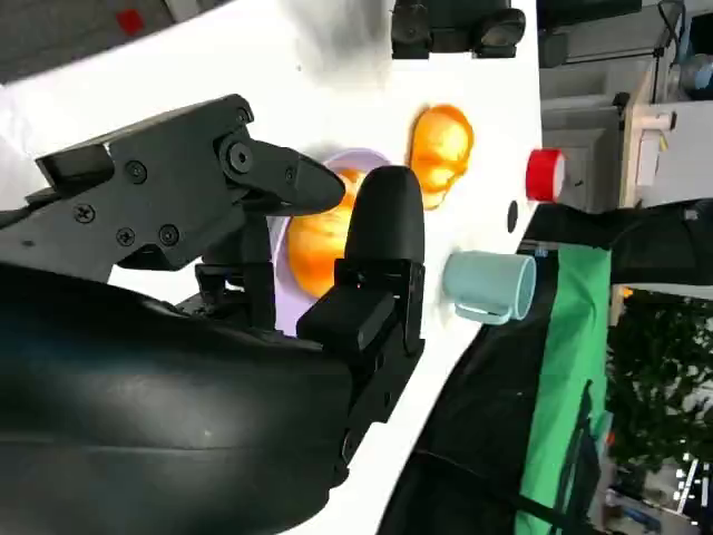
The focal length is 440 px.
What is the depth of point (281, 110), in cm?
28.9
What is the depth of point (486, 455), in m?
0.889
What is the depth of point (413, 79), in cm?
42.2
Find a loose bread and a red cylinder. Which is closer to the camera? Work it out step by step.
Loose bread: at (440, 151), depth ~ 42.5 cm
Red cylinder: at (545, 174), depth ~ 77.2 cm
Comparison: 42.5 < 77.2
Closer: loose bread
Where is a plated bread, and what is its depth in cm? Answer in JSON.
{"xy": [318, 239], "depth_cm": 29.3}
